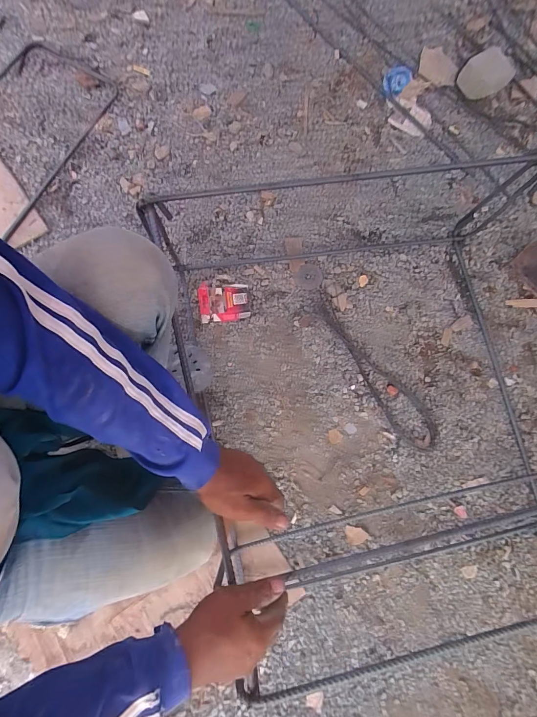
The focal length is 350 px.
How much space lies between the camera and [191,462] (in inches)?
14.97

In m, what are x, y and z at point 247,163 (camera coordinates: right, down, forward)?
(-0.052, -0.472, 0.858)

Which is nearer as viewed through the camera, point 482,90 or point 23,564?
point 23,564

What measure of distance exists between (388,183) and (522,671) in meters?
1.089

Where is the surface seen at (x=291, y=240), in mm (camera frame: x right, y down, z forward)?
(55, -277, 834)

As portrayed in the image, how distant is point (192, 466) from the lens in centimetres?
38.3

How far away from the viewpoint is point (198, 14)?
0.878 m

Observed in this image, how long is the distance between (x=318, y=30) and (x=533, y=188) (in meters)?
0.746

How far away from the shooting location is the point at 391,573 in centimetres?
72.0

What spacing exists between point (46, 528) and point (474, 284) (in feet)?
3.108

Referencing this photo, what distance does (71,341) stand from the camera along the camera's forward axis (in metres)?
0.298

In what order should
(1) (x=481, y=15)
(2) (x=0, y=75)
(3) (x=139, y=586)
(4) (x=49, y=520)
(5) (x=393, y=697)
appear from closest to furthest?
1. (4) (x=49, y=520)
2. (3) (x=139, y=586)
3. (5) (x=393, y=697)
4. (2) (x=0, y=75)
5. (1) (x=481, y=15)

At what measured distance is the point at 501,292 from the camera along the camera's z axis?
2.783 feet

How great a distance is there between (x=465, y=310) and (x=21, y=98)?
3.728 feet

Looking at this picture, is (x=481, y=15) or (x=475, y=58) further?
(x=481, y=15)

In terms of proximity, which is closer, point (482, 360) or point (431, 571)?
point (431, 571)

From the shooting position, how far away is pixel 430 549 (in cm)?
71.4

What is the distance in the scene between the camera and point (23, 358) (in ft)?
0.936

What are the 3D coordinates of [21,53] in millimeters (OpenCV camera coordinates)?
(-568, -700, 814)

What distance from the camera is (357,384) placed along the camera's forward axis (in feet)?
2.575

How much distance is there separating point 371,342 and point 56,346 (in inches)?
26.17

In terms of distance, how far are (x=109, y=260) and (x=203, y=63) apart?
84.0cm

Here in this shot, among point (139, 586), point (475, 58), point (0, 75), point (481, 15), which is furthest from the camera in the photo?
point (481, 15)
